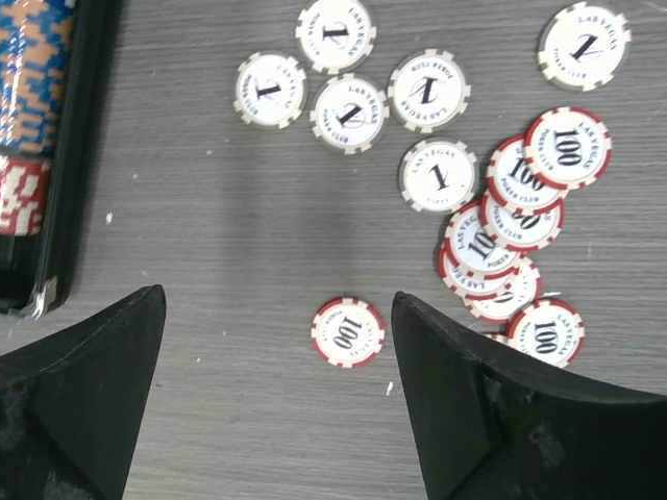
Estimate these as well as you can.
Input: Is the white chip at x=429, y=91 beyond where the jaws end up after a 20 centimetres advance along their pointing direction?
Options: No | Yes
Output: No
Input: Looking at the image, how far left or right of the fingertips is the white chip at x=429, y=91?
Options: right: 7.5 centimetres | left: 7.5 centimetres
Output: right: 7.5 centimetres
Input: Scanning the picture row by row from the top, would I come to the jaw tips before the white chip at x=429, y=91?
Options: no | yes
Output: no
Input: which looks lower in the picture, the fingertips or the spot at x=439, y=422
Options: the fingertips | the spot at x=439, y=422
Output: the spot at x=439, y=422
